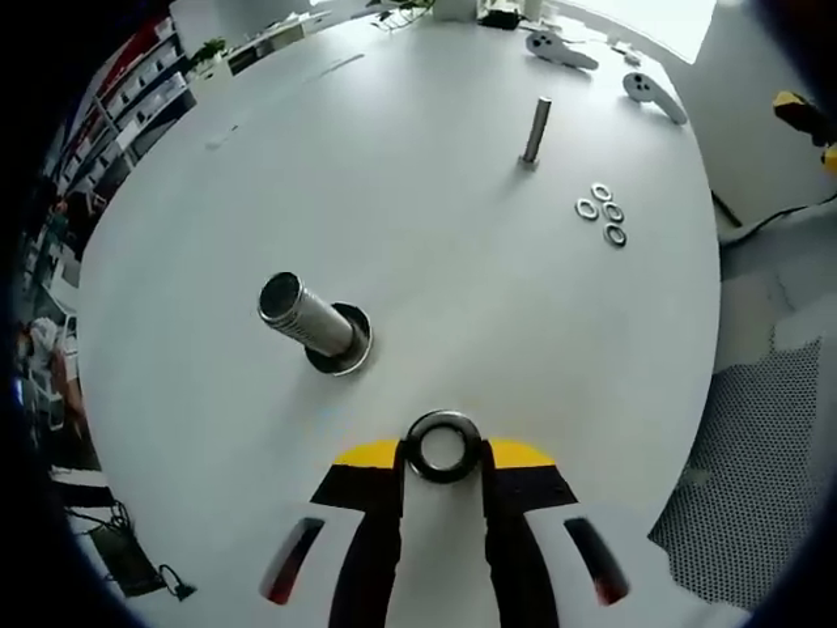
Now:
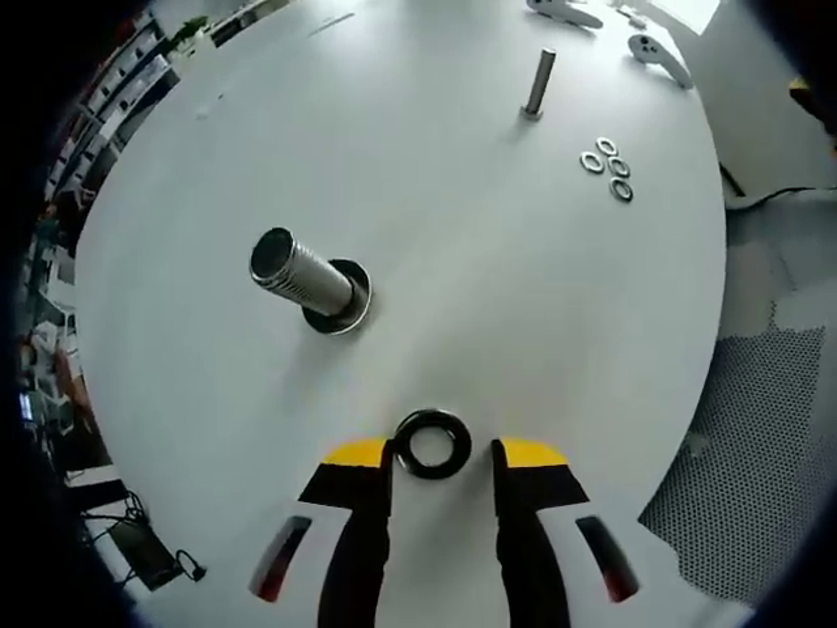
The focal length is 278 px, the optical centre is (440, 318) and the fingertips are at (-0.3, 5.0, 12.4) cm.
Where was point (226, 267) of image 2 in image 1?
[230, 298]
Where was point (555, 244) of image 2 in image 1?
[550, 290]
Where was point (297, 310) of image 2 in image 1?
[300, 349]
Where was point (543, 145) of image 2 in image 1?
[539, 193]
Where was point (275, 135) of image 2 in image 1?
[283, 173]
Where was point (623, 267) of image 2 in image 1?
[617, 310]
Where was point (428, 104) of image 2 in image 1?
[430, 151]
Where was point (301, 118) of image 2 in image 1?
[309, 159]
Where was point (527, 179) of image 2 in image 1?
[524, 228]
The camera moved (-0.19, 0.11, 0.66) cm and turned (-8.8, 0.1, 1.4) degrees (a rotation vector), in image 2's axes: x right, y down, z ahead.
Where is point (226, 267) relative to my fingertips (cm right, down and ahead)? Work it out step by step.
Same point in image 1: (230, 298)
Lens distortion: too large to triangulate
Depth by eye ≈ 14.0 cm
Right of the camera ≈ -14.0 cm
Down from the camera ≈ -3.4 cm
From the fingertips = (right, down, depth) - fingertips = (-14.0, -3.4, 14.0) - (-0.3, 5.0, 12.4) = (-13.7, -8.4, 1.6) cm
Would the fingertips close on that exact spot? no
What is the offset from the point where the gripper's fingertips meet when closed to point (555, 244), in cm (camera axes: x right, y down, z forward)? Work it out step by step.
Same point in image 1: (550, 290)
Lens distortion: small
Without the rotation = (550, 290) rotated by (8.8, -0.1, -1.4) degrees = (551, 243)
Disparity in x = 551 - 555 = -4 px, too small to triangulate
Depth by eye ≈ 13.9 cm
Right of the camera ≈ 6.3 cm
Down from the camera ≈ -4.1 cm
From the fingertips = (right, down, depth) - fingertips = (6.3, -4.1, 13.9) - (-0.3, 5.0, 12.4) = (6.6, -9.1, 1.5) cm
Would the fingertips close on that exact spot? no
